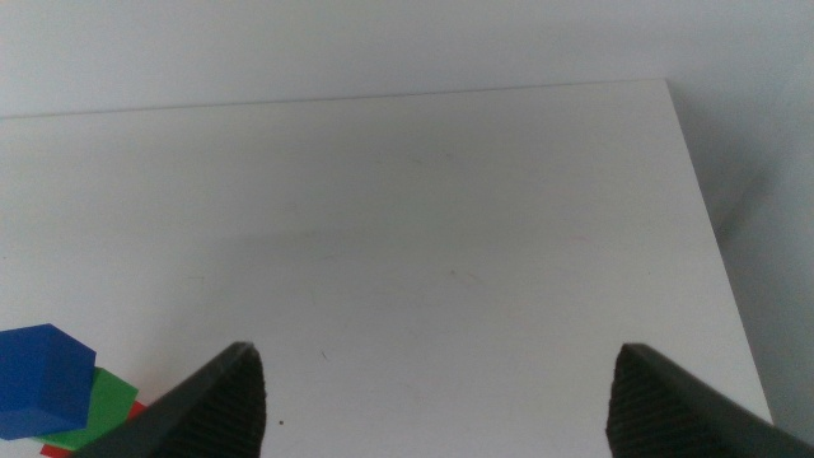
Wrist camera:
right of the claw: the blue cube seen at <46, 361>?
nope

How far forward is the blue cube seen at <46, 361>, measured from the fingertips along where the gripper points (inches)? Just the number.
7.5

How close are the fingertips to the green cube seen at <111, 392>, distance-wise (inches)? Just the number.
13.5

